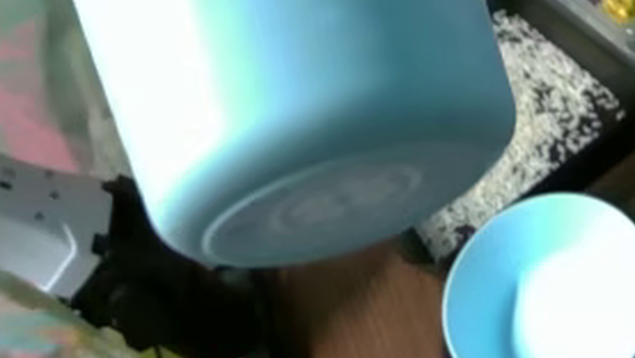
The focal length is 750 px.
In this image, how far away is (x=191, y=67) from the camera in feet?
0.322

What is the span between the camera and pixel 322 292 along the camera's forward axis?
0.571m

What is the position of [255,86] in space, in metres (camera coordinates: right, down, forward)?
(-0.008, -0.012, 0.095)

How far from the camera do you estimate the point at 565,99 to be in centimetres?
52.0

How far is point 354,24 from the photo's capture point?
9.6 centimetres

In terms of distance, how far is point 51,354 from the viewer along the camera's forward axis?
1378mm

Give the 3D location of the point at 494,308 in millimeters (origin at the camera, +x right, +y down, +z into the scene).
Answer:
(105, 76, 454)

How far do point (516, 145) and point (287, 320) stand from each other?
215 mm

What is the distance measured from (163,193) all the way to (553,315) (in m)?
0.380

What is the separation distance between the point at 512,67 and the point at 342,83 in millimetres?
501

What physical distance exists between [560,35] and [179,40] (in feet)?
1.644

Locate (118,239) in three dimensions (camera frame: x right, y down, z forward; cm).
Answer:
(-12.6, 3.7, 48.0)

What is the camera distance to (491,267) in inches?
17.87

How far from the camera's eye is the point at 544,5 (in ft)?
1.881

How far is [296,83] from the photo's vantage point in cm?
9.5

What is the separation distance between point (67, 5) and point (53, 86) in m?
0.121

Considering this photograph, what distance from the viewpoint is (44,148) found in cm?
108.1

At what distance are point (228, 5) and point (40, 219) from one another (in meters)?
0.396
